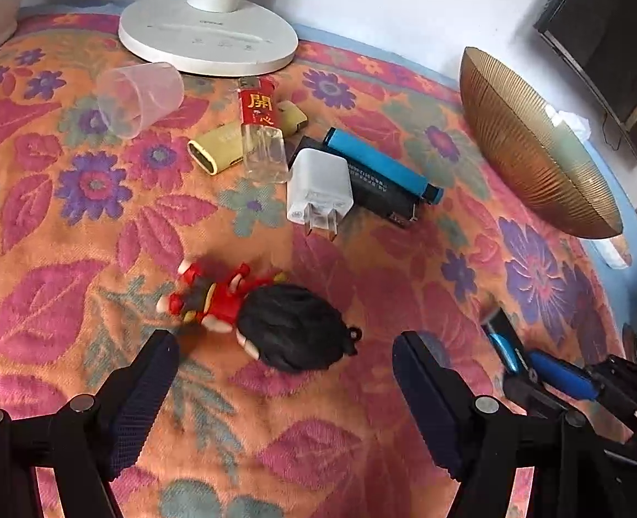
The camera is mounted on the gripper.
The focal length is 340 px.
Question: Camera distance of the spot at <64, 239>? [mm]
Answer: 114 mm

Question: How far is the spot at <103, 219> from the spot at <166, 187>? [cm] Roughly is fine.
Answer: 3 cm

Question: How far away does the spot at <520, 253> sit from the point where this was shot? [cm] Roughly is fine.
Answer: 25 cm

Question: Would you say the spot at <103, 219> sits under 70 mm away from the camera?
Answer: no

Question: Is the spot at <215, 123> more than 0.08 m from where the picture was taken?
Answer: yes

